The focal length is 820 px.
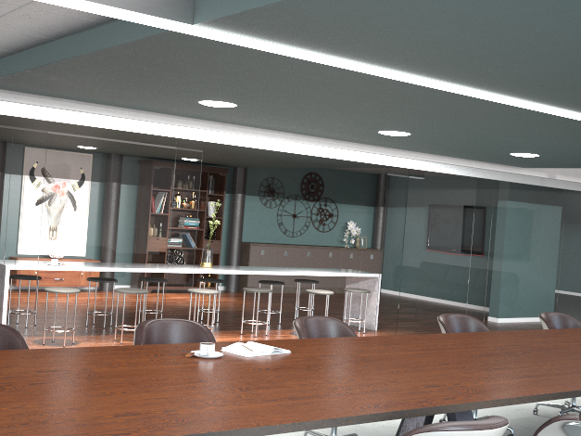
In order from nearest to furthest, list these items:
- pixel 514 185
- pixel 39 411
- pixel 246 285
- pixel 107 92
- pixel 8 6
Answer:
pixel 39 411, pixel 8 6, pixel 107 92, pixel 514 185, pixel 246 285

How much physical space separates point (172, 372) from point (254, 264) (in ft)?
33.8

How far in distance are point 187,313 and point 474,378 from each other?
343cm

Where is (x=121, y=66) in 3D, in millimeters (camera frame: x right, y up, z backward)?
(-851, 764, -4162)

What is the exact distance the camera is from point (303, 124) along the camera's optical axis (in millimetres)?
6218

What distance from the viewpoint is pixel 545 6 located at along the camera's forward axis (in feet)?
8.07

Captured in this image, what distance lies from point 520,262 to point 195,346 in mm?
5991

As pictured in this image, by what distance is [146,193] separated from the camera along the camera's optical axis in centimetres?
630

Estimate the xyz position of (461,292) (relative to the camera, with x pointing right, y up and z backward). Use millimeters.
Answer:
(1764, -772, -8479)

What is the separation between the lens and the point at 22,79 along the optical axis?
4.92 meters

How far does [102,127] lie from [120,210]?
24.7 inches

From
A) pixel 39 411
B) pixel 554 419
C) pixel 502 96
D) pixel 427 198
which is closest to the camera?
pixel 39 411

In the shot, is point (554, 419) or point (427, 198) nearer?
point (554, 419)

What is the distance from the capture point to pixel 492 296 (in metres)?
8.78

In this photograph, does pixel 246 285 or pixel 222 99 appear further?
pixel 246 285

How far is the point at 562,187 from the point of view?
9.38m

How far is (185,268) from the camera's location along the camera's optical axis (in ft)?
21.5

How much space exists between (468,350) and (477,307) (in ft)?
14.5

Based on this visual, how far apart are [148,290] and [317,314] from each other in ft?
17.2

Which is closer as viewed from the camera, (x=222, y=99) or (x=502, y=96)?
(x=502, y=96)

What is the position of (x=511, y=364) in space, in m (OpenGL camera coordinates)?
(1.08, -0.71, -4.01)

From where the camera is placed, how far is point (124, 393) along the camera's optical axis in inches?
110

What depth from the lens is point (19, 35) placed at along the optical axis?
174 inches
